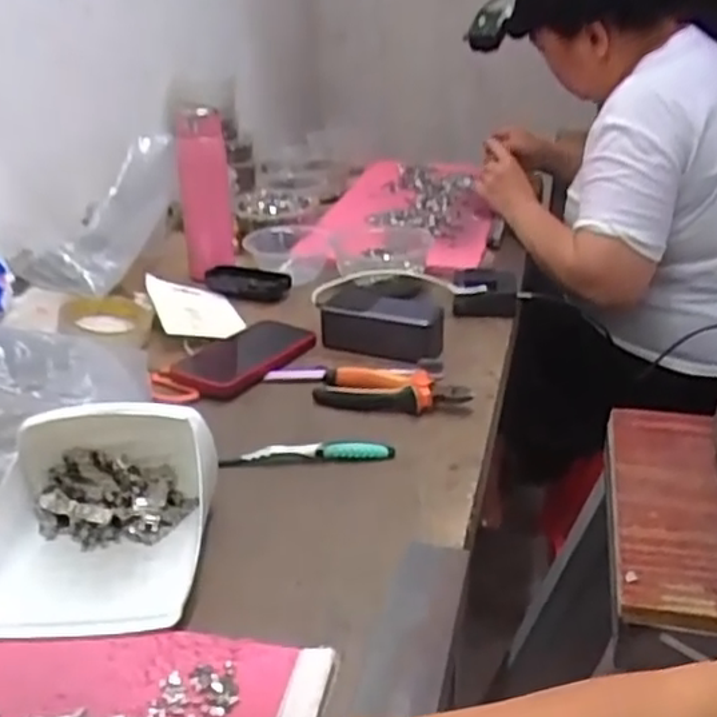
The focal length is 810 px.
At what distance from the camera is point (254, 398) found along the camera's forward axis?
0.812m

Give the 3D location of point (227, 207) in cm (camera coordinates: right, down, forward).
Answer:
(-18.9, -21.8, 119.2)

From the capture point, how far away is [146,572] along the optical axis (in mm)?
569

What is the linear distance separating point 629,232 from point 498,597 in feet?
2.468

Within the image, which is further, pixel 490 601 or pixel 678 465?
pixel 490 601

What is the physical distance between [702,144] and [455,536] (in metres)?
0.684

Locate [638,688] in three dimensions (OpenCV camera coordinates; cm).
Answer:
(13.7, 16.1, 38.4)

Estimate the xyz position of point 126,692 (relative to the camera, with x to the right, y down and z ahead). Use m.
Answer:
(-0.136, 0.196, 0.472)

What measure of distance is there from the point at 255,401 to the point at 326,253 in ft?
1.147

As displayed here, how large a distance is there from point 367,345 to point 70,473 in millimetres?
352

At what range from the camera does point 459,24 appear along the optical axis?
2.259 meters

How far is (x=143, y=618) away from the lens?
52.2 cm

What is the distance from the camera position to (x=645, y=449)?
30.52 inches

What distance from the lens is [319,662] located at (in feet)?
1.578

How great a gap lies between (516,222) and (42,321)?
699 millimetres

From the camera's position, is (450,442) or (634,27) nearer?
(450,442)

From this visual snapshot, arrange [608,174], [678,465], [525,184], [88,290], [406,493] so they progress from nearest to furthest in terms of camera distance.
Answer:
[406,493] → [678,465] → [88,290] → [608,174] → [525,184]

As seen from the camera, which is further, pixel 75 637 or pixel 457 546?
pixel 457 546

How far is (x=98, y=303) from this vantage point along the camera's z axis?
3.063 ft

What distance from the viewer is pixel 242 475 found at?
0.684 metres

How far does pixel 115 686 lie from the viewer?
47.6 cm

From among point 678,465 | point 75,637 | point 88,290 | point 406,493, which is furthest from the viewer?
point 88,290

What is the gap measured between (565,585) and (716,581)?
0.315 meters
